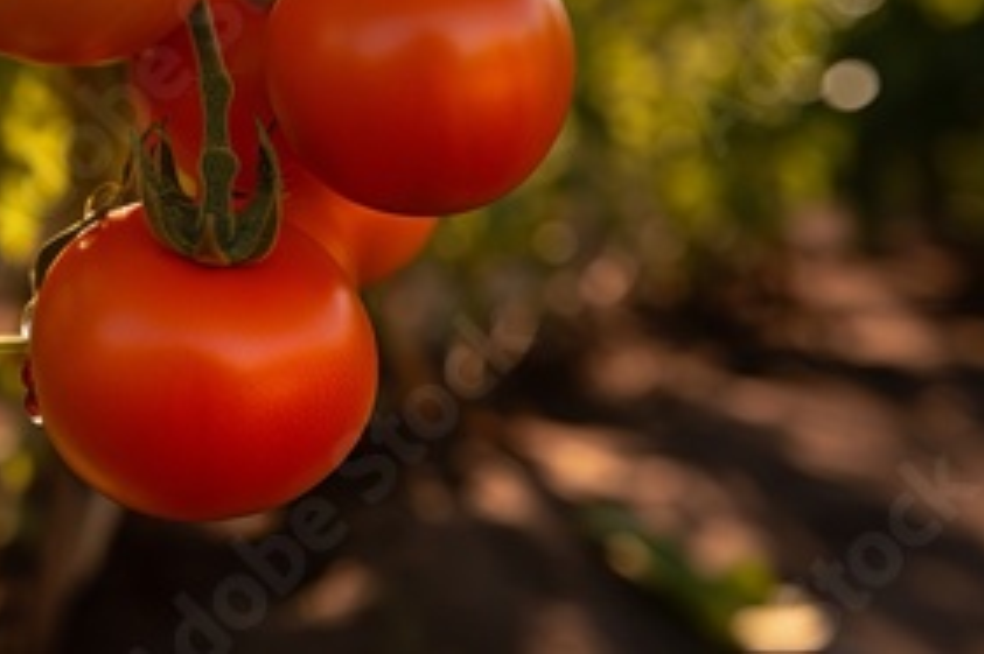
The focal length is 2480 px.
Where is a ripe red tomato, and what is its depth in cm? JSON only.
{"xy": [197, 372], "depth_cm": 46.3}
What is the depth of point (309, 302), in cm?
47.3
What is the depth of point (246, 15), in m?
0.532
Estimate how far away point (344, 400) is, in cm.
47.4
